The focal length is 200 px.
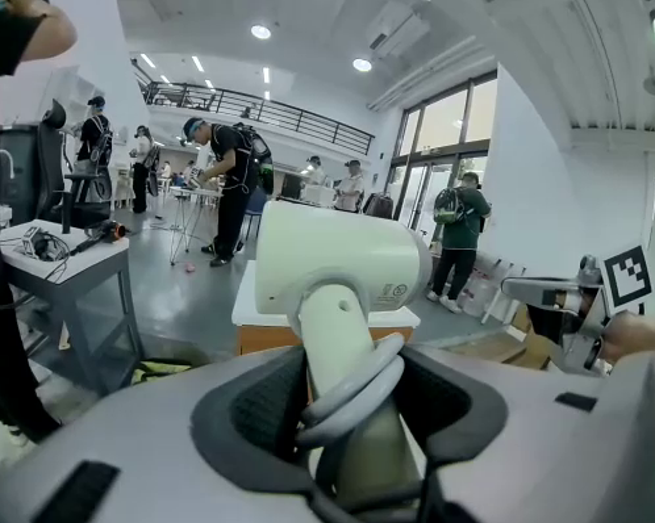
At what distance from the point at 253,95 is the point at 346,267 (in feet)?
23.858

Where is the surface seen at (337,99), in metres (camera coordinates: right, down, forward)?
(0.221, -5.434, 5.434)

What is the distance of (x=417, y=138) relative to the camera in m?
4.373

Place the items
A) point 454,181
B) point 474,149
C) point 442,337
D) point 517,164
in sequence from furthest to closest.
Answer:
point 454,181 → point 474,149 → point 517,164 → point 442,337

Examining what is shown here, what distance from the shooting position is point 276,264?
0.107 metres

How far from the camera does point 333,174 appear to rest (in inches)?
237.57

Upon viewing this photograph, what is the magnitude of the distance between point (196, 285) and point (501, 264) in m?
3.013

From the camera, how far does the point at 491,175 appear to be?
2243 mm

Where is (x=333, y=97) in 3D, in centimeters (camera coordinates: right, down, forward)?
(8.6, -545.4, 540.2)

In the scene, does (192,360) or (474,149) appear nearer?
(192,360)

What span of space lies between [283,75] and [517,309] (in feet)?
26.850

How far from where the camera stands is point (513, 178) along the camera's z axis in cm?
190.7

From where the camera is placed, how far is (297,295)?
0.110m

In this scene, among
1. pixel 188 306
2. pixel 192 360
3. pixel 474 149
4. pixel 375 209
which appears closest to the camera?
pixel 192 360

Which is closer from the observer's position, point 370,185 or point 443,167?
point 443,167

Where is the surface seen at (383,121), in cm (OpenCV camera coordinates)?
(179.3, -469.4, 554.2)

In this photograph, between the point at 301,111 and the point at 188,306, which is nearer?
the point at 188,306

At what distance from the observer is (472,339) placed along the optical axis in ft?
5.033

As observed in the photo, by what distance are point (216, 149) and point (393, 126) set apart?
5579mm

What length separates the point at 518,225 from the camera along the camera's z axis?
6.060ft

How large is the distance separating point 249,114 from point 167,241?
16.775 feet

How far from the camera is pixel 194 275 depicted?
1.469 meters

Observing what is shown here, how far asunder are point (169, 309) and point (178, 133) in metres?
6.597
